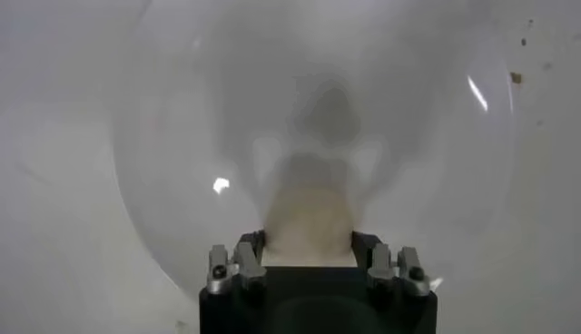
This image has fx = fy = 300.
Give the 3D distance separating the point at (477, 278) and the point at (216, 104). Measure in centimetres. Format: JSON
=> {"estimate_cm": 28.7}
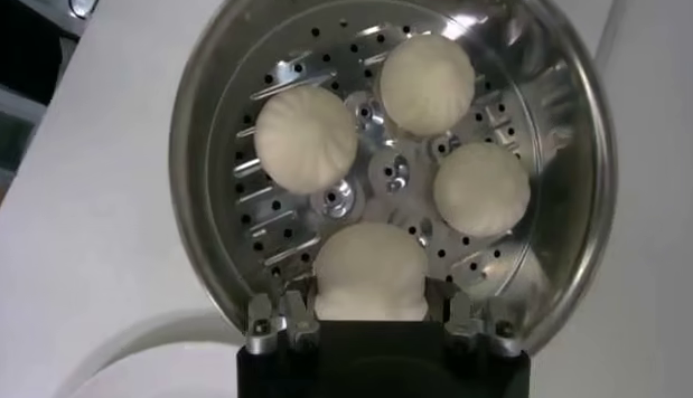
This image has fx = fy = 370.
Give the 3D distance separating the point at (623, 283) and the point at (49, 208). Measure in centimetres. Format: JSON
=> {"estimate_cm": 71.3}
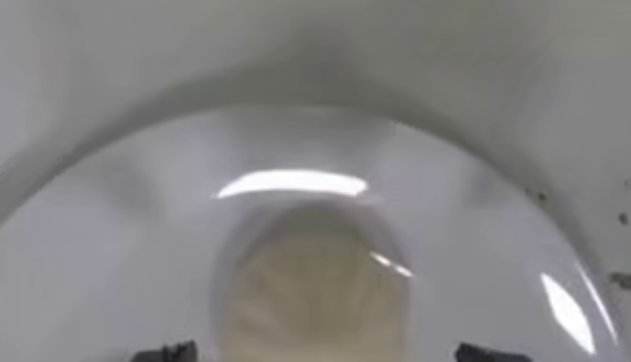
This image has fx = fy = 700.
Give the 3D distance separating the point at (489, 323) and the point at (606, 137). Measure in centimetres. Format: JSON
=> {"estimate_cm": 11.1}
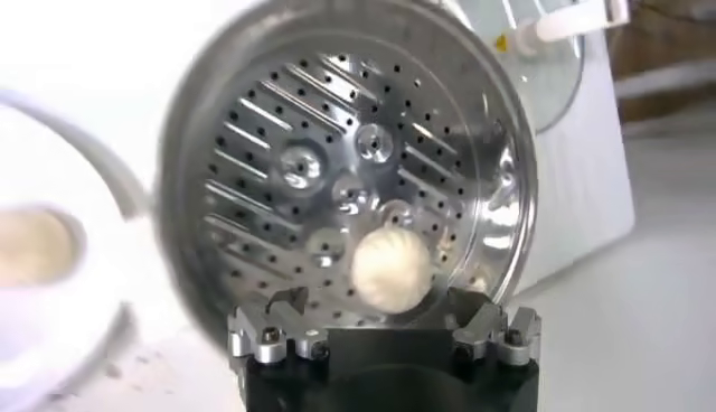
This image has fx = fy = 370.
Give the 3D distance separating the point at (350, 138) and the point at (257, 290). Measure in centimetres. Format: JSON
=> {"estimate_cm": 15.5}
